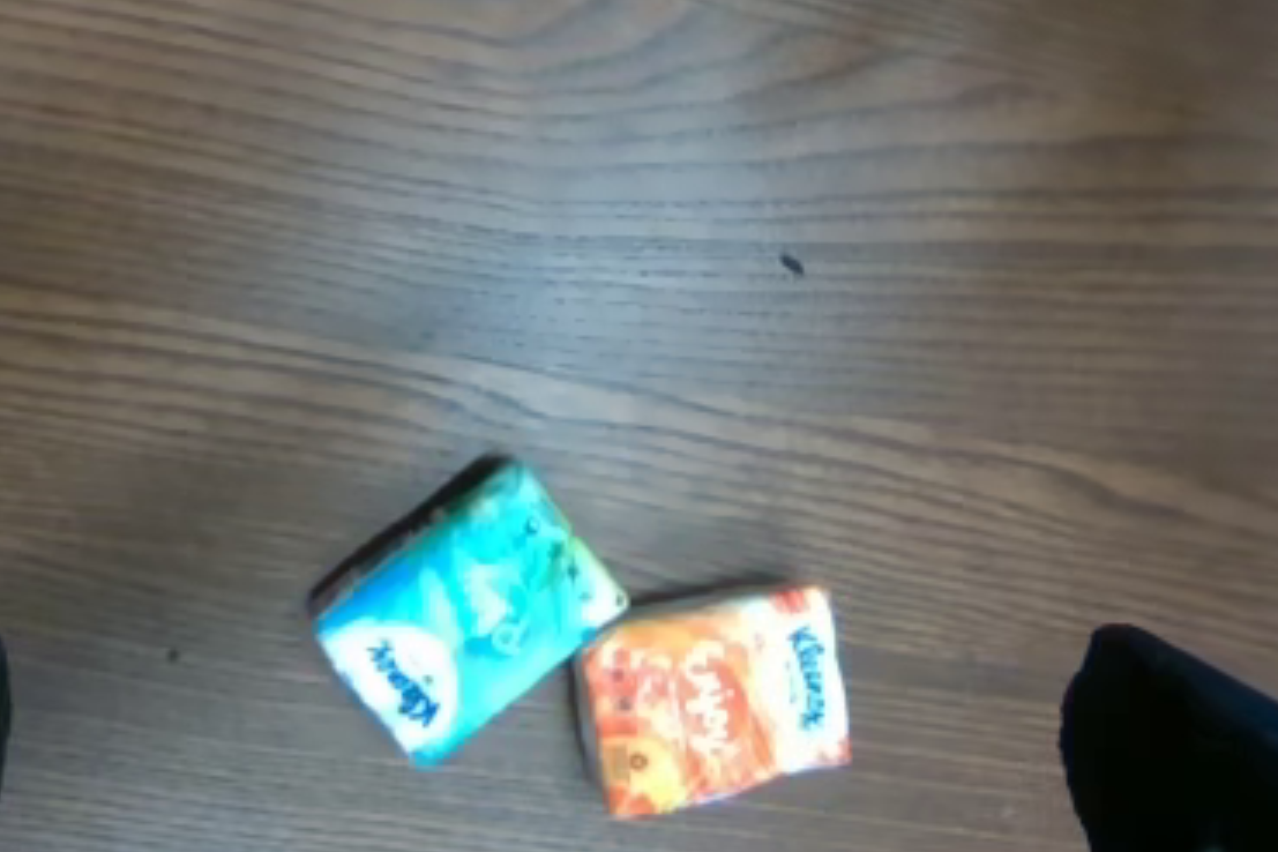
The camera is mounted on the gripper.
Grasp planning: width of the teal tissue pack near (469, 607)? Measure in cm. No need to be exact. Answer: It's about 7 centimeters across.
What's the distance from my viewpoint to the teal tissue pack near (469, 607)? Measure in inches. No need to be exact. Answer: The teal tissue pack near (469, 607) sits about 12 inches away.
